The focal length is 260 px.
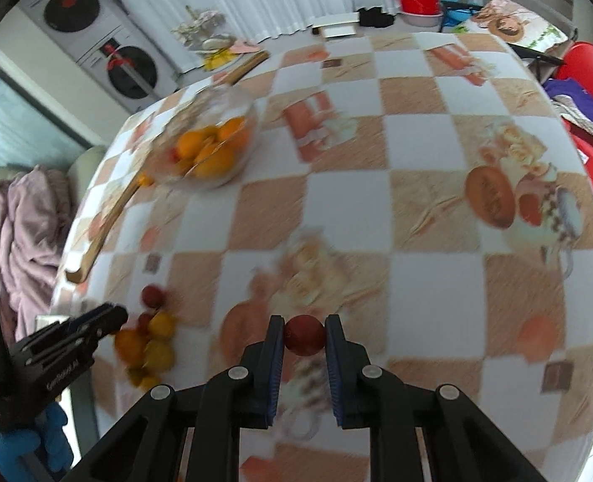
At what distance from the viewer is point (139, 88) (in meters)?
1.479

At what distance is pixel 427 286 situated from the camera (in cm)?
14.2

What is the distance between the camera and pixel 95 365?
220mm

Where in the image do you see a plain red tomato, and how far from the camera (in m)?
[304,335], 0.112 m

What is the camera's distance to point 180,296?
205mm

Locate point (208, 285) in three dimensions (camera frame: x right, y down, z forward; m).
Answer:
(-0.072, 0.035, 0.199)

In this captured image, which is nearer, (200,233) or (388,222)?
(388,222)

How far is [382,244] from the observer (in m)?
0.163

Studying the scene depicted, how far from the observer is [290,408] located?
5.52 inches

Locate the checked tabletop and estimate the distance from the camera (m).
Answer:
[351,208], 0.180 m

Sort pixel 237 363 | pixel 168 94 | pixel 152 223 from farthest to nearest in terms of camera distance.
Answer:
pixel 168 94
pixel 152 223
pixel 237 363

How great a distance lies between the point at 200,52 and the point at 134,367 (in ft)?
7.464

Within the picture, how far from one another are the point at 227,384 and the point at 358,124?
8.70 inches

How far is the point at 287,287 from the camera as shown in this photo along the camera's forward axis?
0.174m

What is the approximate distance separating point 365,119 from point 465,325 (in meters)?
0.187

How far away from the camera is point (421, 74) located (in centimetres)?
21.1

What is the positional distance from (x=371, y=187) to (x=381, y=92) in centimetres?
12.0

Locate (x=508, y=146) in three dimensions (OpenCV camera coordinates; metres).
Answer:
(0.172, -0.082, 0.148)

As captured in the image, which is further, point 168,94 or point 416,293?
point 168,94
